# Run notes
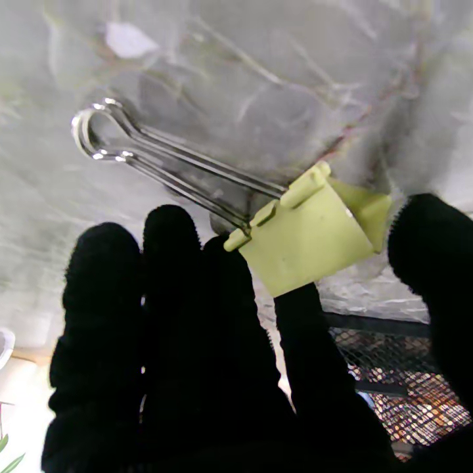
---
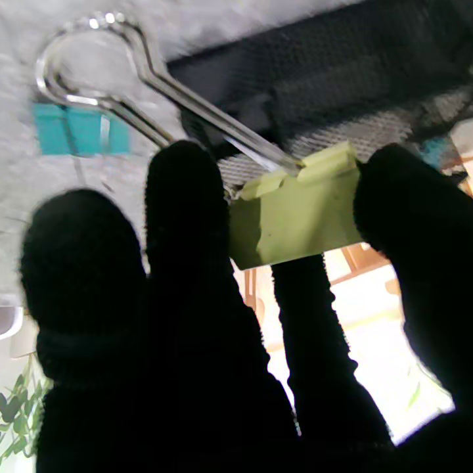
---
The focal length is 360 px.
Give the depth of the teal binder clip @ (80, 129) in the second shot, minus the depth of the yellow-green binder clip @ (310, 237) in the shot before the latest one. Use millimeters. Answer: 108 mm
